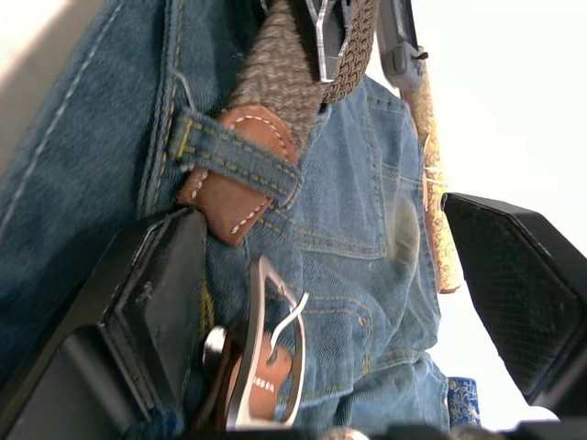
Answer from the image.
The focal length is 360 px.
what depth is the surface at (123, 77) at
In m, please. Use a full sentence.
The distance between the camera and the surface at (123, 77) comes out to 0.092 m.
I'd like to know which is nearer the camera: the surface at (512, 221) or the surface at (268, 160). Answer in a sentence.
In the depth comparison of the surface at (512, 221) and the surface at (268, 160), the closer one is the surface at (512, 221).
Is the surface at (506, 344) more remote from the camera than the surface at (320, 380)? Write 1 for yes and 0 for no.
0
The surface at (392, 71) — depth? In m, please. Tell me briefly.
The surface at (392, 71) is at a depth of 0.421 m.
